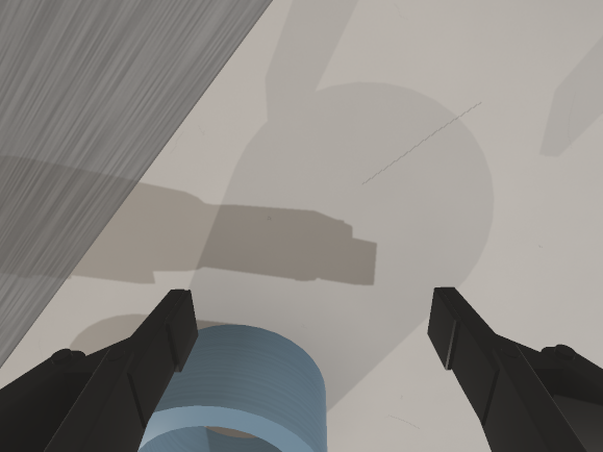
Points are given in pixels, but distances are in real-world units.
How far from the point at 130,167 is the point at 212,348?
0.297 ft

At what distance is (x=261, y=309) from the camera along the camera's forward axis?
0.17 m

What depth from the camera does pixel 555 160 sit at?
131 millimetres

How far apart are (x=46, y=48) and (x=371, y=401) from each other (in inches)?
8.95

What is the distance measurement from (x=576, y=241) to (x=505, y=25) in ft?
0.33

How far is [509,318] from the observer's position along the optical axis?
0.529 ft

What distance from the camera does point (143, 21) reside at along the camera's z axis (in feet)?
0.40

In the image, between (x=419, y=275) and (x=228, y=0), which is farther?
(x=419, y=275)

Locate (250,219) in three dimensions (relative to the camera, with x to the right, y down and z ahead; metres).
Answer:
(-0.023, -0.003, 0.148)

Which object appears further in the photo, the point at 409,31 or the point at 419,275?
the point at 419,275

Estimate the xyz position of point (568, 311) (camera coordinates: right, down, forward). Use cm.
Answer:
(13.4, 4.3, 15.8)

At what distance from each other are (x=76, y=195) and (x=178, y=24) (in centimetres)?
8.7

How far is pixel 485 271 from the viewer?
0.15m

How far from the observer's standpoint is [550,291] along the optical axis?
154mm

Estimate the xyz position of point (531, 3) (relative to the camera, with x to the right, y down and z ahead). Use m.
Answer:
(0.082, -0.079, 0.112)

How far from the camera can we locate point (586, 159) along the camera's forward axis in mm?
131

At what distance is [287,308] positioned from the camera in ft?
0.54

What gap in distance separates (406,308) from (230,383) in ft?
0.30

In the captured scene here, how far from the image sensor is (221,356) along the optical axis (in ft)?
0.49

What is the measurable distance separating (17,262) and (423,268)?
19.9cm
